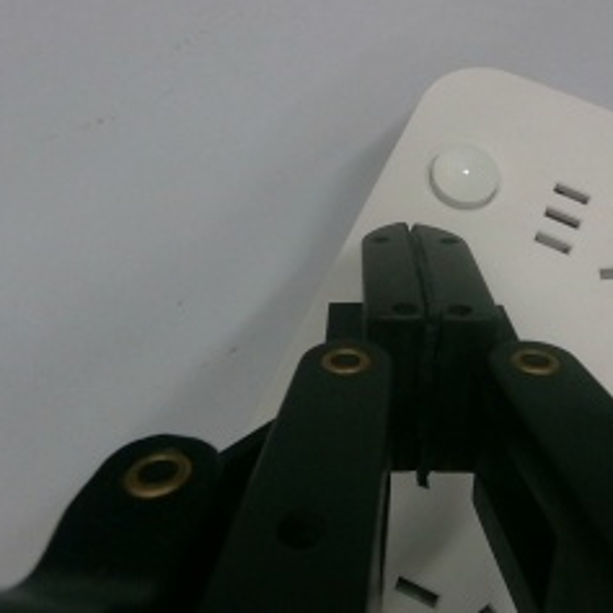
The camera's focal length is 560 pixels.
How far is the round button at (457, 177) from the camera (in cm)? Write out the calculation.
Actual size ~ 1.5 cm
Edge pixels: (430, 177), (497, 177)
Apparent size = 497 - 430 = 67 px
Distance from the camera = focal length * actual size / apparent size = 560 * 1.5 / 67 = 12.5 cm
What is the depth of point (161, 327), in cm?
14.1
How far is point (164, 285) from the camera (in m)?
0.144
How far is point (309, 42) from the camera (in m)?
0.173
